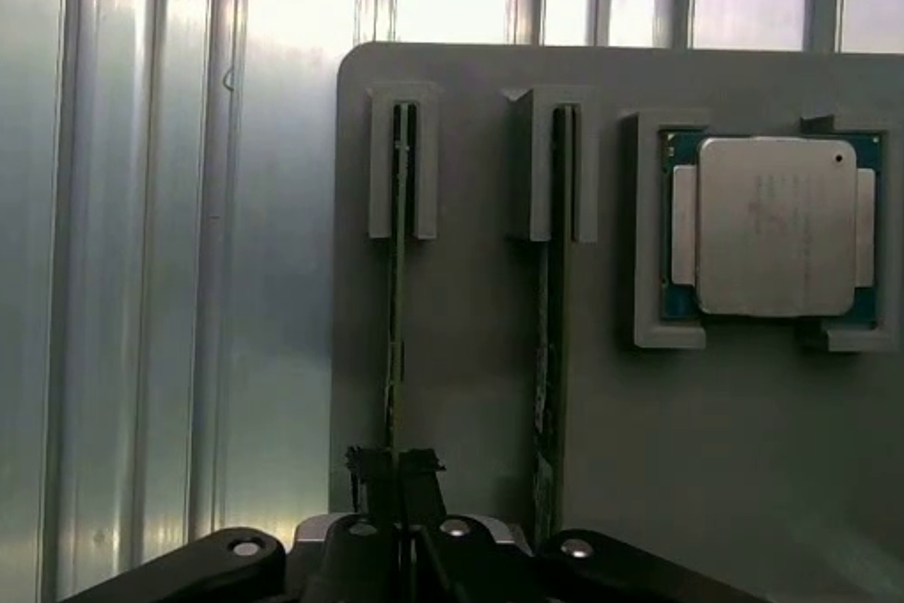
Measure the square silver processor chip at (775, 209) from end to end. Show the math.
Actual span ≈ 4.2 cm
Endpoints: (775, 139), (775, 316)
Span in pixels = 316 - 139 = 177 px
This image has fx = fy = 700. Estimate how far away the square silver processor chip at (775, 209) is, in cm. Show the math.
Distance from the camera = focal length · actual span / span in pixels = 700 · 4.2 / 177 = 16.6 cm
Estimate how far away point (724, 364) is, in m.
0.18
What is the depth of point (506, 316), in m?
0.18
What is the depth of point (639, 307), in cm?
17.0
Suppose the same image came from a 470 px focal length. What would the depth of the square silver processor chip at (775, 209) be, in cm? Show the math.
Distance from the camera = focal length · actual span / span in pixels = 470 · 4.2 / 177 = 11.2 cm
